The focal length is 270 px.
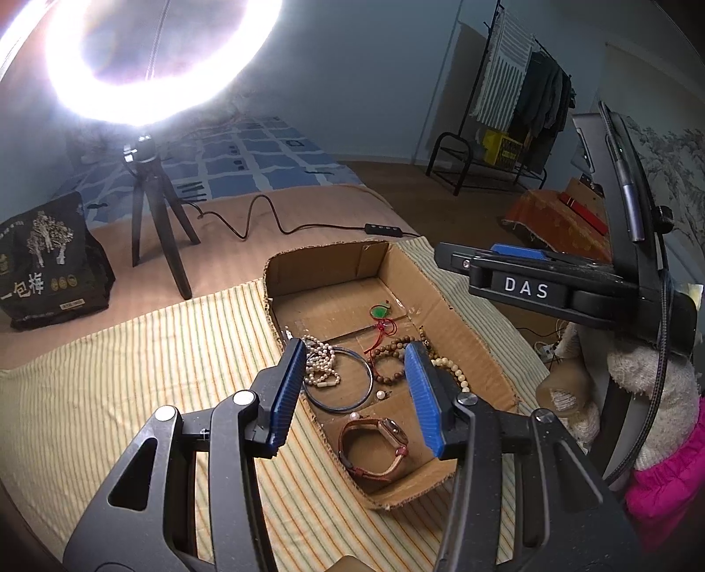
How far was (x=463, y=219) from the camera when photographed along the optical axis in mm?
1428

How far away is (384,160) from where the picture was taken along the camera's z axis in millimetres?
1906

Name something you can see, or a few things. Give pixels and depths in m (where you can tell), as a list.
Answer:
- brown bead bracelet [390, 363]
- leather-strap watch [375, 449]: 0.207 m
- blue bangle [340, 409]
- pearl necklace [320, 368]
- open cardboard box [317, 269]: 0.323 m

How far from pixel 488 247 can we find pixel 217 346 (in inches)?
52.15

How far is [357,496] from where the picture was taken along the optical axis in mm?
155

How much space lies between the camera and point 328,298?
12.97 inches

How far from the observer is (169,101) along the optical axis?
187 mm

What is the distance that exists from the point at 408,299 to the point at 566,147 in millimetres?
3226

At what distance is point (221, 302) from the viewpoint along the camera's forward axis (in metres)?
0.300

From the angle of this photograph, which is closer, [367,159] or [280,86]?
[280,86]

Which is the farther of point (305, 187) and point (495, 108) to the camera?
point (495, 108)

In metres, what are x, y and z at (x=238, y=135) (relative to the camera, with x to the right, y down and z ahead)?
(-0.449, -0.556, 0.885)

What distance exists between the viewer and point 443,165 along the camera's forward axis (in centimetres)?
210.6

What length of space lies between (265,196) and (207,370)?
14.85 inches

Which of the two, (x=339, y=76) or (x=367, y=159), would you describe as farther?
(x=367, y=159)

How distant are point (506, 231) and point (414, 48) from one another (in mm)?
1384

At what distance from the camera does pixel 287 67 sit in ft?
3.771

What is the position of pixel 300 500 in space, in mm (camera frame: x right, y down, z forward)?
(-44, 183, 164)
